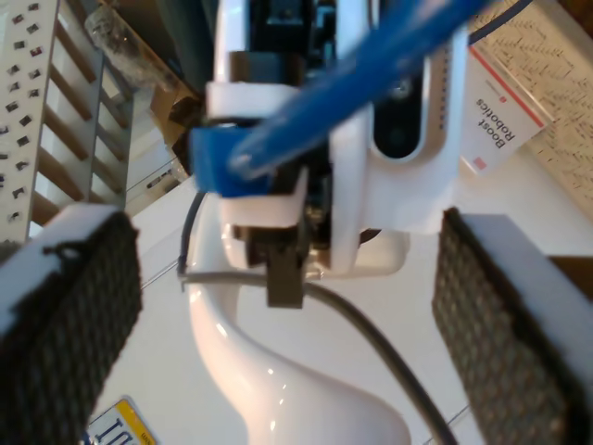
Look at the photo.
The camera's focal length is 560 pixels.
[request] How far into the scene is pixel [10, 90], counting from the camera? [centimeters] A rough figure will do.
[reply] 247 cm.
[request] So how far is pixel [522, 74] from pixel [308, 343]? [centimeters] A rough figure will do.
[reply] 82 cm.
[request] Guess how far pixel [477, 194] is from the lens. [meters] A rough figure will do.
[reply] 1.44 m.
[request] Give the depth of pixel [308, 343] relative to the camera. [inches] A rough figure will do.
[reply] 52 in.
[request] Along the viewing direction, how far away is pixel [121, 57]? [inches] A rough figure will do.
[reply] 99 in.
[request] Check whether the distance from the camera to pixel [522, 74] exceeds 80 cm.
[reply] Yep.
